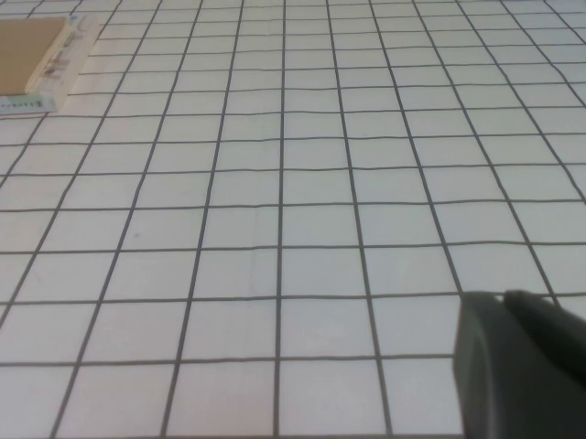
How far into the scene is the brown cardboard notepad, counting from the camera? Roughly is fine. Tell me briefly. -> Estimated at 50 centimeters.
